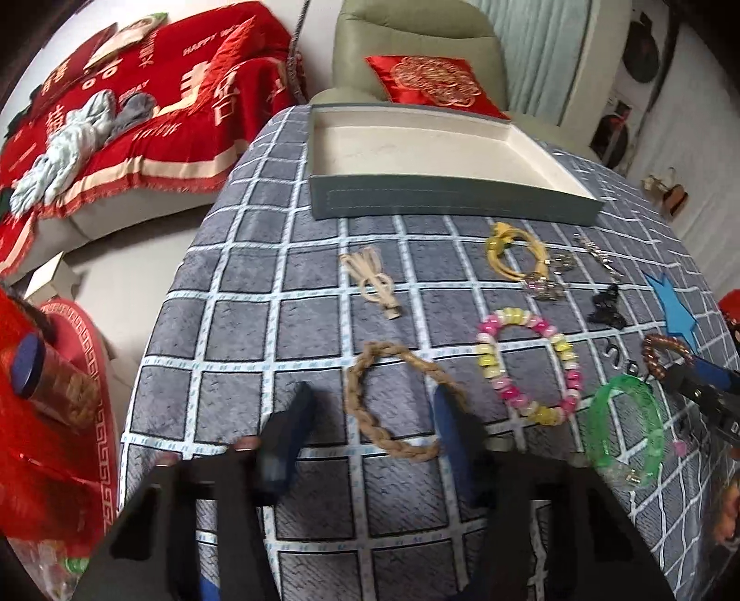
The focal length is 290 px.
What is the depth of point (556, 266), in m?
0.185
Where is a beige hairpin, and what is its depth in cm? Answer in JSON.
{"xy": [363, 266], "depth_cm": 16.7}
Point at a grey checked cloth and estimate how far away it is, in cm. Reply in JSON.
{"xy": [263, 309], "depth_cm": 14.8}
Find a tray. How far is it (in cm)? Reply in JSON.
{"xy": [376, 159], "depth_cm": 24.5}
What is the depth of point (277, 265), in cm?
16.6
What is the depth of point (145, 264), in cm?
85.7
